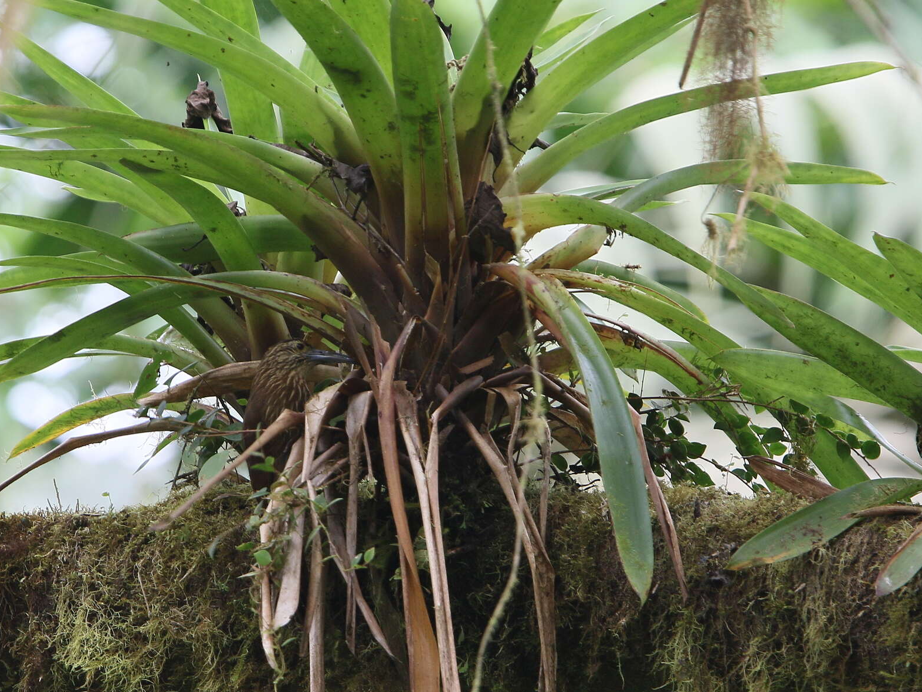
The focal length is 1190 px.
The width across the green bromeliad leaf at 813,523 works out to 26mm.
The real-world distance between the dried brown leaf at 790,479 and the green bromeliad leaf at 813,523 is approximately 116mm.
The dried brown leaf at 790,479 is approximately 17mm in width.
The span of the woodcreeper bird at 282,392 from edge to edge is 40mm.
